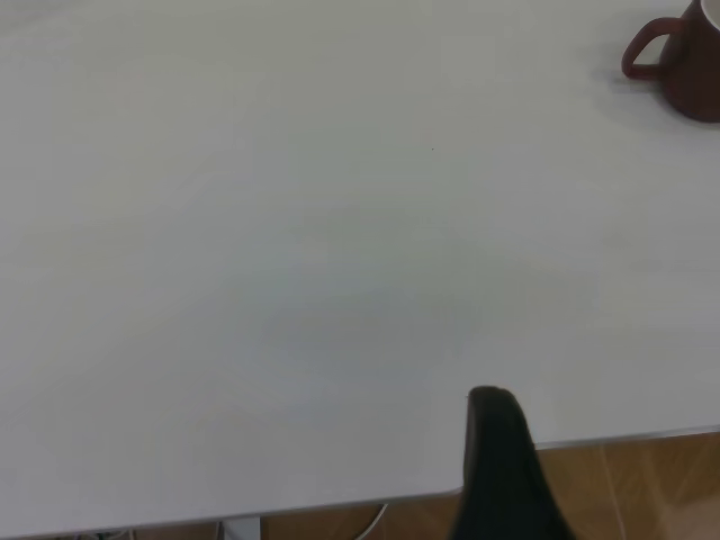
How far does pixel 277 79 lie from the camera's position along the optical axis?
1.805 ft

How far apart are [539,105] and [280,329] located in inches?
10.31

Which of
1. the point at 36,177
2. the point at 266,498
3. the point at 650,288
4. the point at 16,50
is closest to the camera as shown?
the point at 266,498

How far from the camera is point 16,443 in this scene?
17.33 inches

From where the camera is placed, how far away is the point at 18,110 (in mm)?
546

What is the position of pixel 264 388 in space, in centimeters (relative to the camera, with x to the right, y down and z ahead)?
(-6.7, 7.2, 44.9)

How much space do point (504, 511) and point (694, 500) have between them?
4.041 ft

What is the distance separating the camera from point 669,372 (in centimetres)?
44.4

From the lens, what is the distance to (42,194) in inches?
20.24

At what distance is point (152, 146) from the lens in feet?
1.73

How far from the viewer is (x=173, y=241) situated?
49.5cm

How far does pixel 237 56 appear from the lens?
0.56m

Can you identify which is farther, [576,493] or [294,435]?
[576,493]

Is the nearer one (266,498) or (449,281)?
(266,498)

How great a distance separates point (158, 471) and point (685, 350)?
0.34m

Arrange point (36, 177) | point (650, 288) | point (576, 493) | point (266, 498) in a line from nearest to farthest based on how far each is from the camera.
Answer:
point (266, 498) → point (650, 288) → point (36, 177) → point (576, 493)

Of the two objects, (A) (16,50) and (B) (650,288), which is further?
(A) (16,50)

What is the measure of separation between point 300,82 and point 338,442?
28.5cm

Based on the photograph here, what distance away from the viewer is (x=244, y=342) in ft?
1.52

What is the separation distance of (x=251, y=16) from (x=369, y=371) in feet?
1.06

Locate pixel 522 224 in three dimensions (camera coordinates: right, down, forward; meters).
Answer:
(0.110, -0.038, 0.491)

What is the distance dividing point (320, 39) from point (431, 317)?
0.26 metres

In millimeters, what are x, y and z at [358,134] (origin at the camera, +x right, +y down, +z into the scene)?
(-7, -110, 527)
